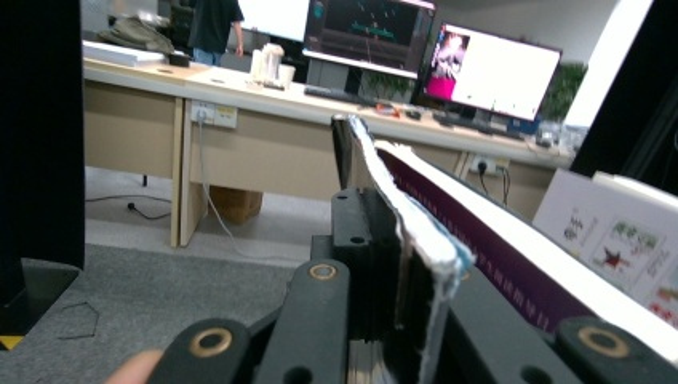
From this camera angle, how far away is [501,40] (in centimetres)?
160.7

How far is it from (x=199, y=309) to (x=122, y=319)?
0.778ft

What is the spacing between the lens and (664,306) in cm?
19.5

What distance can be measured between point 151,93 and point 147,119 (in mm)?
100

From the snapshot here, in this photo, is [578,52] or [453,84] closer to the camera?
[453,84]

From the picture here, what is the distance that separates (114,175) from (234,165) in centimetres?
106.8

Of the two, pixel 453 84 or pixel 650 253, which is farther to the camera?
pixel 453 84

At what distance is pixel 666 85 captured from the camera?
1.10 meters

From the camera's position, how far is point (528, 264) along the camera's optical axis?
0.09 m

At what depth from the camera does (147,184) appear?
78.49 inches

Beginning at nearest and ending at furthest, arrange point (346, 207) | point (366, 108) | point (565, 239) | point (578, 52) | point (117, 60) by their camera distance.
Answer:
point (346, 207) < point (565, 239) < point (117, 60) < point (366, 108) < point (578, 52)

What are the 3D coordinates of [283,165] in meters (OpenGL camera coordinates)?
(-0.224, 0.111, -1.433)

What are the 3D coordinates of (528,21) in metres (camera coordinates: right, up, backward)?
(2.287, 2.055, -4.132)

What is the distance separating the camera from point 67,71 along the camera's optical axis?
2.917 feet

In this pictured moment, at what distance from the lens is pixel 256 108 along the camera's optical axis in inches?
51.68

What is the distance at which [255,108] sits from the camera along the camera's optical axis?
4.305ft

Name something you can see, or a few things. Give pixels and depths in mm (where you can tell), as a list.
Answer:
- monitors [496,72]: 1663 mm
- book [416,232]

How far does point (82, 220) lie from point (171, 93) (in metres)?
0.52
